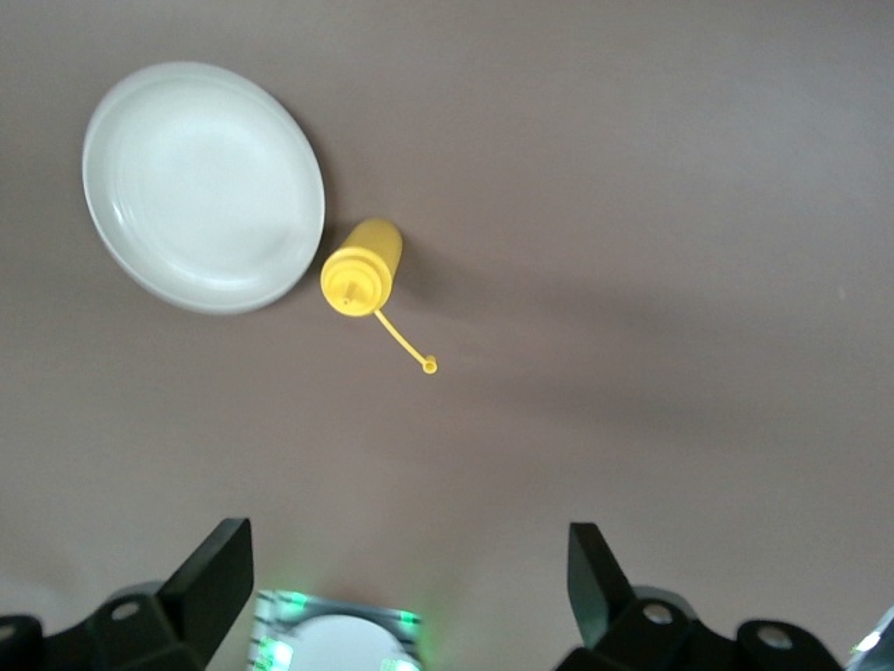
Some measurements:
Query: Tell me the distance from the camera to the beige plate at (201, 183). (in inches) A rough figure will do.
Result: ~18 inches
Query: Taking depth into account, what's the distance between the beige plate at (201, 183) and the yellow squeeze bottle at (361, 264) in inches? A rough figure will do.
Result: ~8 inches
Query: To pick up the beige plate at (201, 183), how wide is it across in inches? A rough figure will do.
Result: ~8 inches
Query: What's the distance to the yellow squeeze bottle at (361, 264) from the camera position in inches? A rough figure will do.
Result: ~13 inches
